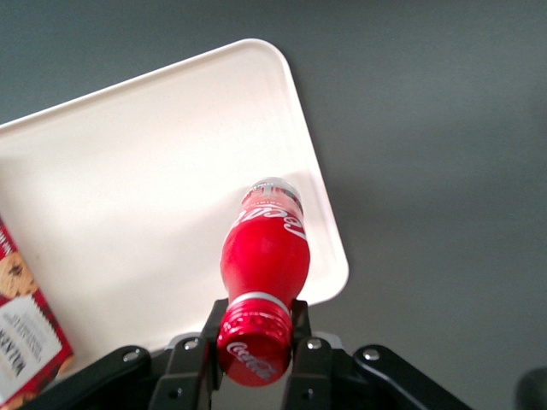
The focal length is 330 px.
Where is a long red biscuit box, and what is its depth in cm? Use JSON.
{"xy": [21, 342], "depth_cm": 29.6}
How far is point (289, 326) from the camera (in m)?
0.124
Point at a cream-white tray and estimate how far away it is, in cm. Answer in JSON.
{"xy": [129, 171], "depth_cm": 31.4}
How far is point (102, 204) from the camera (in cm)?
32.0
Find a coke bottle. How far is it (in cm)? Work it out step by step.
Location: (264, 248)
Opposite edges: (221, 274), (300, 291)
Apparent size = sqrt((300 - 221)**2 + (291 - 274)**2) = 81 px
True size ~ 4.0 cm
Distance = focal length * true size / apparent size = 330 * 4.0 / 81 = 16.3 cm
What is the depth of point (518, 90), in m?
0.306
